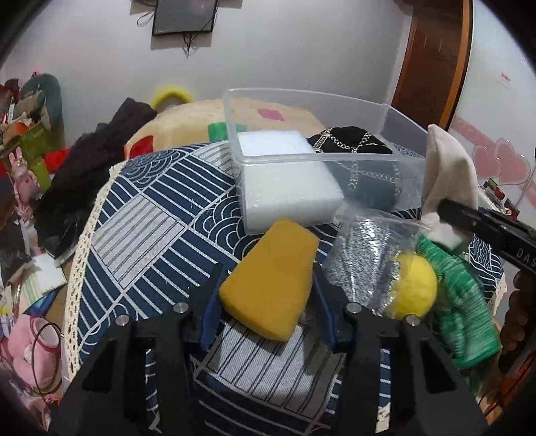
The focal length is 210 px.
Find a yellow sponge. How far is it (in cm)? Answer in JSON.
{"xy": [267, 289], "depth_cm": 9.8}
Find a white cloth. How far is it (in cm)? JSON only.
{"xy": [440, 179], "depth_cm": 11.9}
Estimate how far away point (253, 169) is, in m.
0.110
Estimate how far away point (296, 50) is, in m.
1.198
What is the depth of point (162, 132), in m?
0.448
